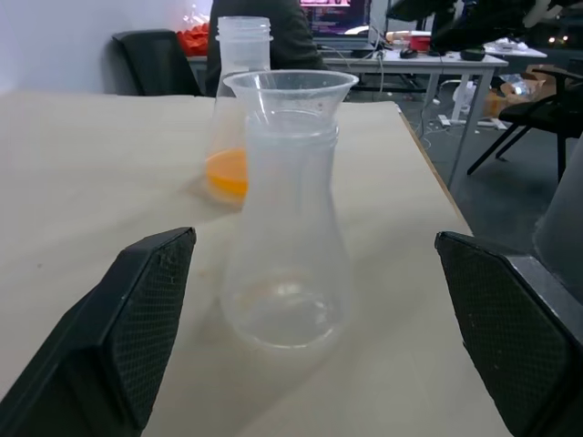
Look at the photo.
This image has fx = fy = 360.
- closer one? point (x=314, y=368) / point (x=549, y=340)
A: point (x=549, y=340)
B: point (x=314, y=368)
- A
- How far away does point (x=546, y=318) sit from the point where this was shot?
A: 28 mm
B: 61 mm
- B
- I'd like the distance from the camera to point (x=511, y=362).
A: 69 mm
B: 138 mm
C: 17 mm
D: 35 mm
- A
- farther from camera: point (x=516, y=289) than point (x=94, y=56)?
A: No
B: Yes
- A
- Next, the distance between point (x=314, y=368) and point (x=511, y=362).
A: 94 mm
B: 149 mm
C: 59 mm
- B
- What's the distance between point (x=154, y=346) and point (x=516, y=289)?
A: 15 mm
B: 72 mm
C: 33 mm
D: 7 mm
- B
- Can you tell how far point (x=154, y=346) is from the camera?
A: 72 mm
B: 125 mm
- A
